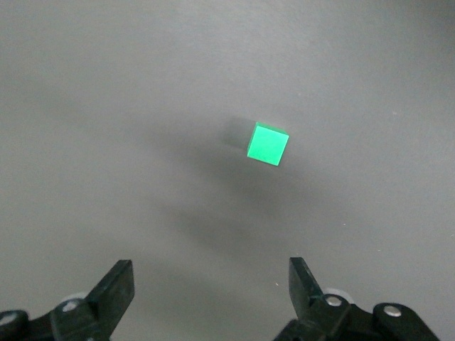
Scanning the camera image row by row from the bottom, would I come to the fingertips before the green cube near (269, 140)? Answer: Yep
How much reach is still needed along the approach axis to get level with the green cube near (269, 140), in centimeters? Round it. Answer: 14 cm
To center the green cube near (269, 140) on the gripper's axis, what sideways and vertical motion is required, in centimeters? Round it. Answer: 5 cm to the right and 9 cm up
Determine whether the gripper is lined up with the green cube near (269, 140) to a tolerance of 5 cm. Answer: Nope
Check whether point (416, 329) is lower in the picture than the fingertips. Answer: Yep
